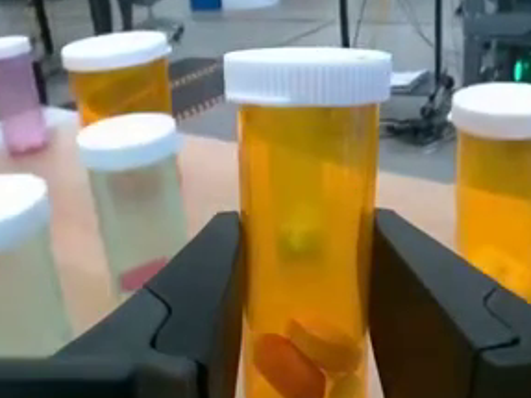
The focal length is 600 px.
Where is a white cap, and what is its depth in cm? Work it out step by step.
Position in the image: (274, 76)
Edge pixels: (224, 77), (389, 77)
Size in pixels = 389 − 224 = 165 px
Real size ≈ 2.5 cm
Depth = focal length × real size ÷ size in pixels = 600 × 2.5 ÷ 165 = 9.1 cm
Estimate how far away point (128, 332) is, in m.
0.063
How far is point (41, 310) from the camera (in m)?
0.138
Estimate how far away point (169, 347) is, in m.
0.061
